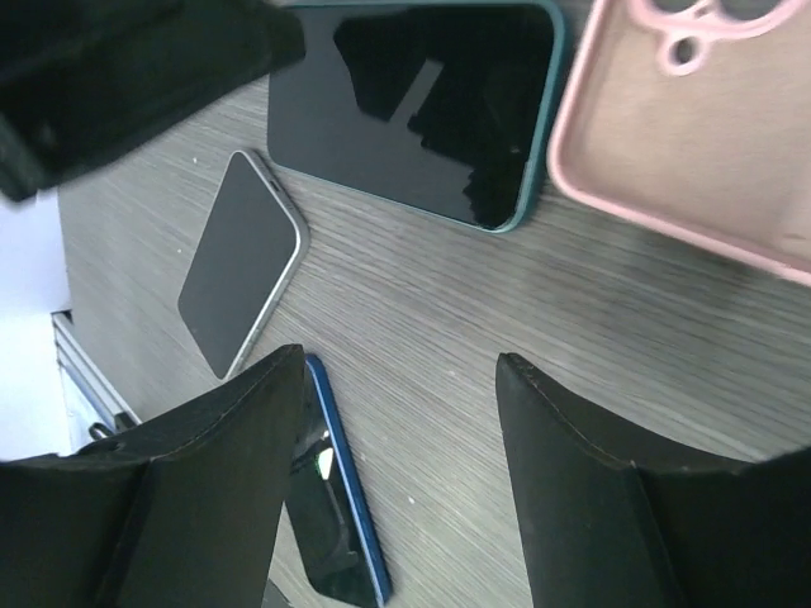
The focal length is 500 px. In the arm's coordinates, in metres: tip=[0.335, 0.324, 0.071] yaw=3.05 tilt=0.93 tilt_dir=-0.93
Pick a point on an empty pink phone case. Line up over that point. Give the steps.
Empty pink phone case: pixel (696, 139)
Spot straight below the gripper: (494, 327)
Offset right in the picture ≈ 0.061 m
Offset up in the picture ≈ 0.065 m
Picture right, in the arm's axes = (cos(yaw), sin(yaw)) = (cos(3.05), sin(3.05)) = (-0.996, 0.091)
Picture up, in the arm's axes = (-sin(yaw), cos(yaw)) = (-0.091, -0.996)
Move = offset right × picture right + offset up × picture up = 0.061 × (-0.996, 0.091) + 0.065 × (-0.091, -0.996) = (-0.067, -0.059) m
Goal = tip + move = (0.335, 0.324) + (-0.067, -0.059) = (0.268, 0.265) m
Length of the move = √((-0.067)² + (-0.059)²) = 0.089 m
Already lined up (within 0.02 m)? 0.089 ≥ 0.02, so no
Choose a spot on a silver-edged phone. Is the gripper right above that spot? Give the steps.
Silver-edged phone: pixel (241, 259)
Spot straight below the gripper: (494, 327)
Offset right in the picture ≈ -0.163 m
Offset up in the picture ≈ 0.010 m
Picture right, in the arm's axes = (cos(yaw), sin(yaw)) = (cos(3.05), sin(3.05)) = (-0.996, 0.091)
Picture up, in the arm's axes = (-sin(yaw), cos(yaw)) = (-0.091, -0.996)
Move = offset right × picture right + offset up × picture up = -0.163 × (-0.996, 0.091) + 0.010 × (-0.091, -0.996) = (0.161, -0.025) m
Goal = tip + move = (0.335, 0.324) + (0.161, -0.025) = (0.496, 0.299) m
Length of the move = √(0.161² + (-0.025)²) = 0.163 m
Lined up (within 0.02 m)? 0.163 ≥ 0.02, so no
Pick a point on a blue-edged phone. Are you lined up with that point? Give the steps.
Blue-edged phone: pixel (337, 507)
Spot straight below the gripper: (494, 327)
Offset right in the picture ≈ -0.090 m
Offset up in the picture ≈ -0.121 m
Picture right, in the arm's axes = (cos(yaw), sin(yaw)) = (cos(3.05), sin(3.05)) = (-0.996, 0.091)
Picture up, in the arm's axes = (-sin(yaw), cos(yaw)) = (-0.091, -0.996)
Move = offset right × picture right + offset up × picture up = -0.090 × (-0.996, 0.091) + (-0.121) × (-0.091, -0.996) = (0.101, 0.112) m
Goal = tip + move = (0.335, 0.324) + (0.101, 0.112) = (0.436, 0.436) m
Length of the move = √(0.101² + 0.112²) = 0.151 m
Lined up (within 0.02 m)? 0.151 ≥ 0.02, so no
